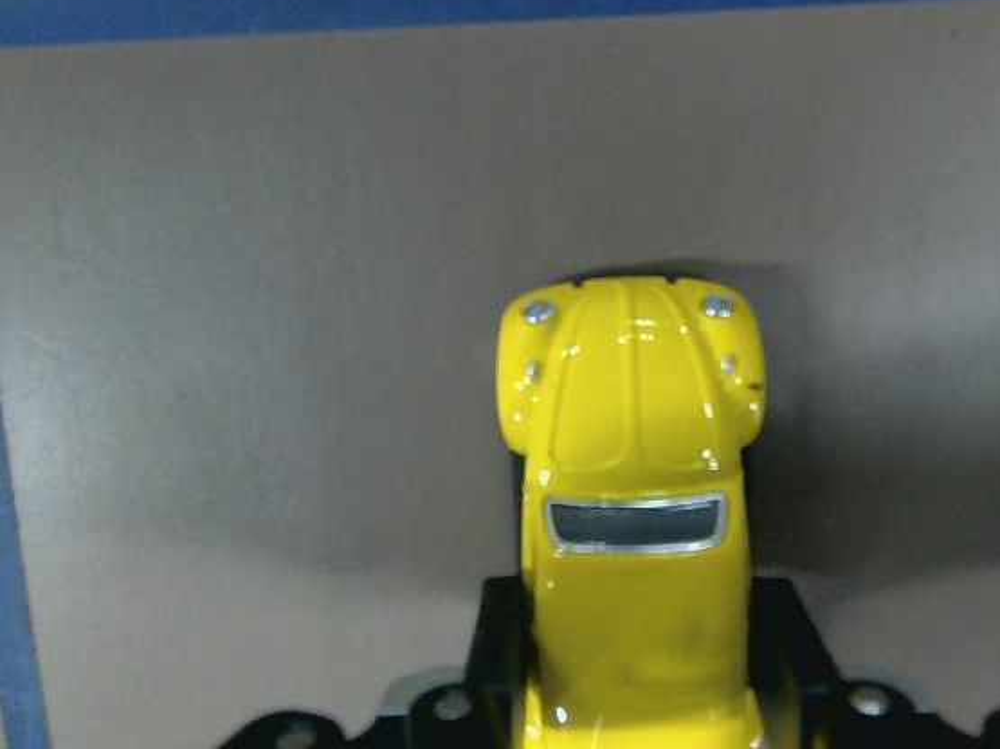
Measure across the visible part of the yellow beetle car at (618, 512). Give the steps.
Actual span ≈ 3.8 cm
Endpoints: (521, 512), (746, 512)
Span in the image = 746 - 521 = 225 px
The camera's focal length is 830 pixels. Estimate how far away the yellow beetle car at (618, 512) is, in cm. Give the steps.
Distance from the camera = focal length × actual span / span in the image = 830 × 3.8 / 225 = 14.0 cm
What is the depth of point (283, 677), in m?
0.181
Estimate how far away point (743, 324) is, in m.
0.147
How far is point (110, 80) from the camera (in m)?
0.163
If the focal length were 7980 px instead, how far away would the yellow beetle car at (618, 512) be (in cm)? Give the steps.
Distance from the camera = focal length × actual span / span in the image = 7980 × 3.8 / 225 = 134.8 cm
